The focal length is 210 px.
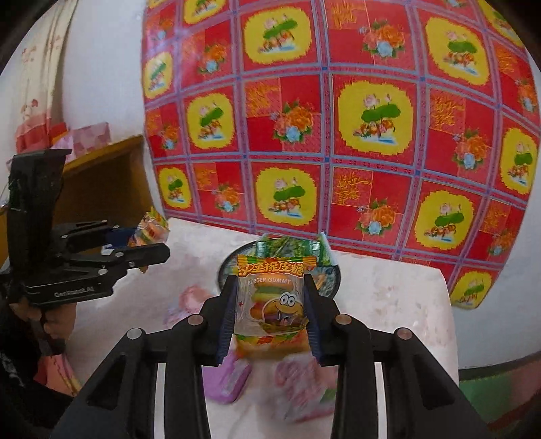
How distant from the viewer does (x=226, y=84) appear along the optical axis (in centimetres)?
29.9

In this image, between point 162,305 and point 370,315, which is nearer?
point 370,315

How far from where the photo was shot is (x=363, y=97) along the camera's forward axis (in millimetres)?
233

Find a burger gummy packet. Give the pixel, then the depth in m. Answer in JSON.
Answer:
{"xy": [272, 304], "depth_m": 0.107}

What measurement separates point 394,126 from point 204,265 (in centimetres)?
37.1

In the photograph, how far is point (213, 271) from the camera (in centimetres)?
32.2

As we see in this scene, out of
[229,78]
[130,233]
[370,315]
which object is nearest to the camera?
[130,233]

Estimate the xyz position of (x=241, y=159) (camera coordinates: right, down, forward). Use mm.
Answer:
(-53, -123, 366)

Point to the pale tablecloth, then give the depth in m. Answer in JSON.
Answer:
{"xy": [389, 297], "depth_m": 0.242}

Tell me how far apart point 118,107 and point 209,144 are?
0.405 metres

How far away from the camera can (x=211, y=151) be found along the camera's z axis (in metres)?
0.382

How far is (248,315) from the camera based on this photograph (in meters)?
0.110

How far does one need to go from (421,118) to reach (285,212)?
28.8 cm

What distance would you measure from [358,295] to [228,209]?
30.7 cm

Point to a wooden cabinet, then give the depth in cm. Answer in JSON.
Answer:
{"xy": [101, 182], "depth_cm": 52.0}

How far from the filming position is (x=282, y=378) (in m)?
0.152

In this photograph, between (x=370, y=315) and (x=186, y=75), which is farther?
(x=186, y=75)

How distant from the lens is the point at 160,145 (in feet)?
1.405

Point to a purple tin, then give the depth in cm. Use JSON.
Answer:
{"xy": [230, 382], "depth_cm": 15.3}

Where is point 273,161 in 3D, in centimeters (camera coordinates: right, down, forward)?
(0.4, -11.1, 34.4)

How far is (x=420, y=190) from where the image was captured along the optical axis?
26.0 cm
